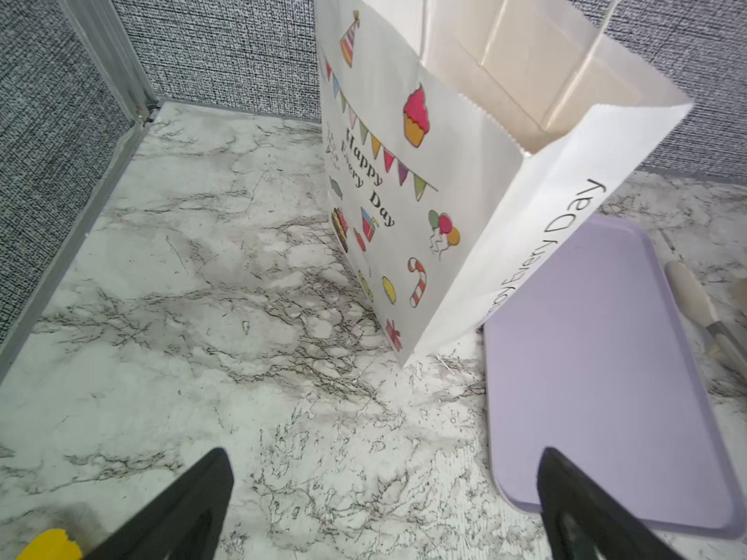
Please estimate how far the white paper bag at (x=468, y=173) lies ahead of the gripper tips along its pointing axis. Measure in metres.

0.087

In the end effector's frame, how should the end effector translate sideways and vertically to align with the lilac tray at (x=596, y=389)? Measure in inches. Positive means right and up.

(10.0, -6.9)

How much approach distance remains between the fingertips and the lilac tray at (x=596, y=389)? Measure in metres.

0.211

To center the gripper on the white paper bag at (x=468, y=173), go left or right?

right

